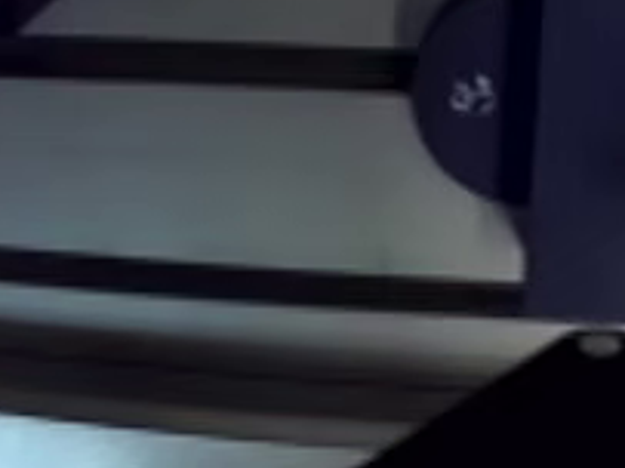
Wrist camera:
### Guess how far the housing @ column 620, row 20 is from the lens. I need it in m.
0.185 m

### What's the as-the-crow-flies distance from the housing @ column 620, row 20 to the surface at column 38, row 53, in m?
0.119 m

### Of the surface at column 244, row 247 and the surface at column 601, row 13, is the latter farther from the camera? Return a boolean.
False

### How much distance separates the camera from the surface at column 152, row 130, in m?
0.238 m

### What's the depth of the surface at column 204, row 213 in this frame, in m?
0.245 m

